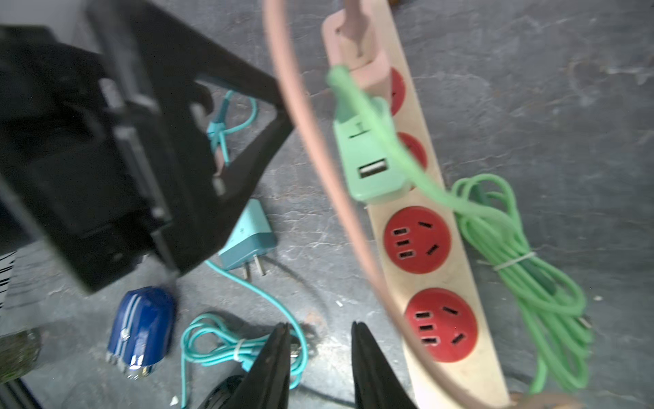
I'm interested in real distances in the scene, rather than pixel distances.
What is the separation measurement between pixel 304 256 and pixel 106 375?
28.3 centimetres

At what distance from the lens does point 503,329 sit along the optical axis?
140 millimetres

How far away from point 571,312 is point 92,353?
1.444 feet

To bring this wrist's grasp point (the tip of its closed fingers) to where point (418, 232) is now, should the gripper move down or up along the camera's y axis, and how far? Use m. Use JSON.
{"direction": "up", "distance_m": 0.035}

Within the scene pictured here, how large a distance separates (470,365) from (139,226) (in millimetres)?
162

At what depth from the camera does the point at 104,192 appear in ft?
0.201

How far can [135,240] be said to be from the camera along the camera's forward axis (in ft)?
0.235

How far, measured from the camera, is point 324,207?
188mm

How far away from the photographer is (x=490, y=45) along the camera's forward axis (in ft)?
0.509

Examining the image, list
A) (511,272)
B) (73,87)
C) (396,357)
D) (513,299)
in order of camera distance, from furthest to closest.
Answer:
1. (396,357)
2. (513,299)
3. (511,272)
4. (73,87)

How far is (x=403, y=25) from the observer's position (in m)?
0.176

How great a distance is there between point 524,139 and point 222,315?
269mm

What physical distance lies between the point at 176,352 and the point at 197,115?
25.6 cm

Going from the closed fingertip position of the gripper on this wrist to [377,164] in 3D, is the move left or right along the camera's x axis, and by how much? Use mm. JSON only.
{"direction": "right", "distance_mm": 24}

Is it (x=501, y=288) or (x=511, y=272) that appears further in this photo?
(x=501, y=288)

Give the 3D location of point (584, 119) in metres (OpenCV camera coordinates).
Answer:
(0.157, -0.046, 0.136)

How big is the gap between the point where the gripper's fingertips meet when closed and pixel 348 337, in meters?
0.092

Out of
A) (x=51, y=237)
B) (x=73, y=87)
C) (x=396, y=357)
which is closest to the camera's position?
(x=51, y=237)

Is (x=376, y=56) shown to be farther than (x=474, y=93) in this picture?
No

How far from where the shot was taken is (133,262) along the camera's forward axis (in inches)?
2.83

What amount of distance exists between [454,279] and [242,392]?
11.6 centimetres

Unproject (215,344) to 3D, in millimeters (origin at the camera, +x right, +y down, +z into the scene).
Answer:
(-97, 124, 215)

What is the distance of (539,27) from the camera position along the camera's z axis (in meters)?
0.146

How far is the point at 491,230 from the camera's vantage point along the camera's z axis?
12.4cm

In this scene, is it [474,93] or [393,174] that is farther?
[474,93]

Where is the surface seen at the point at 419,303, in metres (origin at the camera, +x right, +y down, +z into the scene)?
(0.057, 0.053, 0.130)

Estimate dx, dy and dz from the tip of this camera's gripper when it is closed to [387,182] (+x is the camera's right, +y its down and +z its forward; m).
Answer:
(0.028, -0.059, 0.001)
